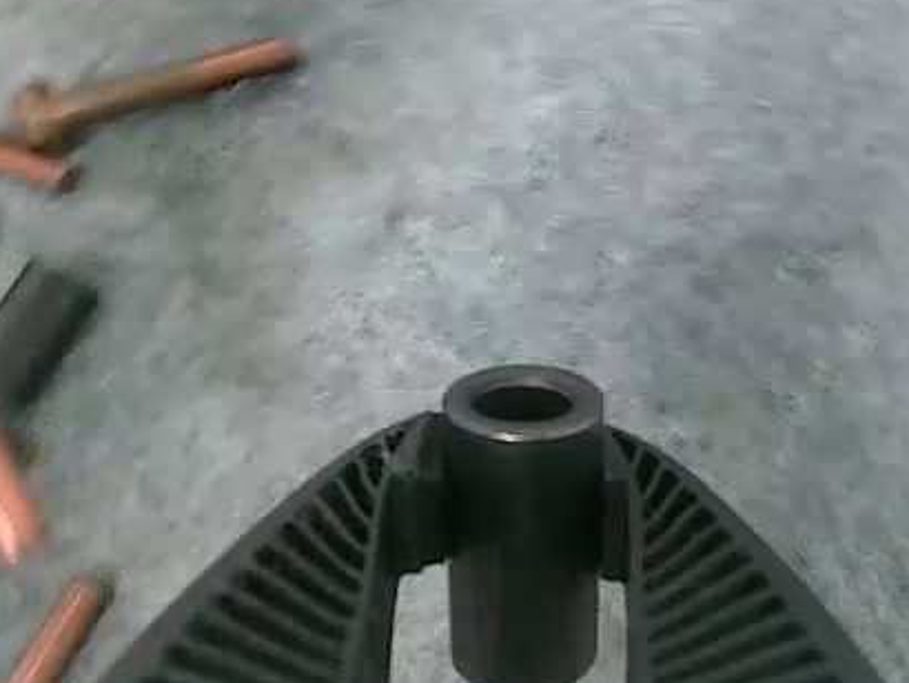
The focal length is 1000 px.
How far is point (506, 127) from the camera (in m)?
0.26
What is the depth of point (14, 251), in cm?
26.5
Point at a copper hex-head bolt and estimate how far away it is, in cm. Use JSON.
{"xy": [49, 114], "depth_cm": 26.2}
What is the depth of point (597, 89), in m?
0.26
